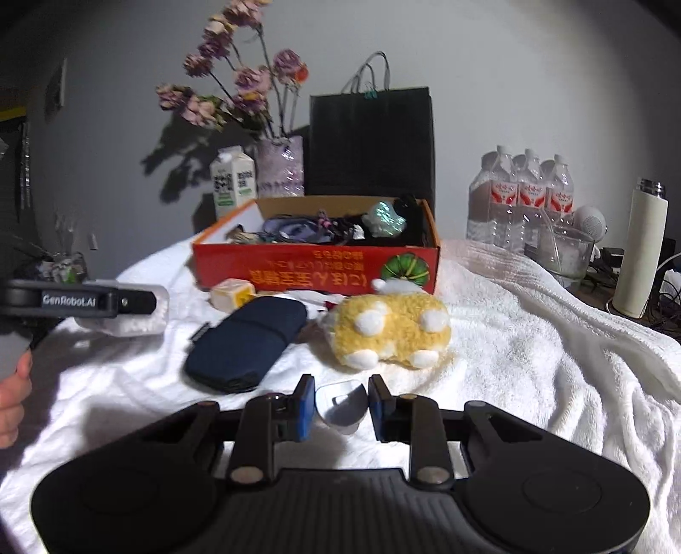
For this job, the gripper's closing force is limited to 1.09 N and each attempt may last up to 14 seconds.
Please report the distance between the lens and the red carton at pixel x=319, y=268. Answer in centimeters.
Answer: 38.6 centimeters
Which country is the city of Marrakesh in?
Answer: Marrakesh is in Morocco.
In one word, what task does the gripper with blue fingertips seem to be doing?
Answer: Grasping
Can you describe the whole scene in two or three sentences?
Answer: A black gripper with blue fingertips is in front of a surface covered by a white cloth, with a dark blue pouch, a yellow and white toy and an open red box on it. Behind them are a vase of flowers, a carton, a black paper bag, clear bottles and a pale flask against a plain wall. A hand and another device labelled GenRobot.AI show at the left.
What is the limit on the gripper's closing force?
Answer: 1.09 N
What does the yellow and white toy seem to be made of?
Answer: Soft plush fabric
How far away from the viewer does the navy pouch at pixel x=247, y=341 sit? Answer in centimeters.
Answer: 25.5 centimeters
